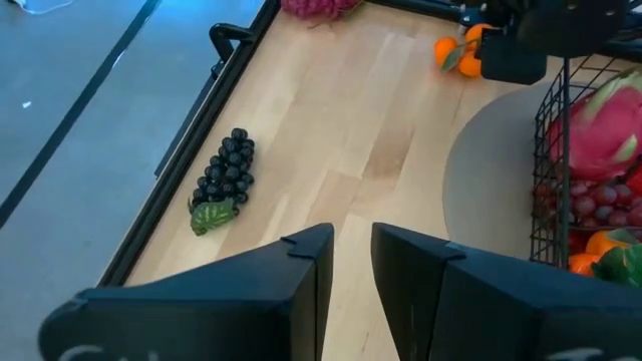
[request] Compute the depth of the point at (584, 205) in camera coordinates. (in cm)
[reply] ~35.6 cm
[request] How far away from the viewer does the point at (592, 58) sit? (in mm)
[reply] ~495 mm
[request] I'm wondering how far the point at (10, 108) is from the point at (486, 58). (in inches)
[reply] ~81.6 in
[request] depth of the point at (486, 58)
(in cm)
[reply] ~34.1 cm
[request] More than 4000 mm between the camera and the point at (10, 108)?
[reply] No
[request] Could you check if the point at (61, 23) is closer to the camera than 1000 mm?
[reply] No
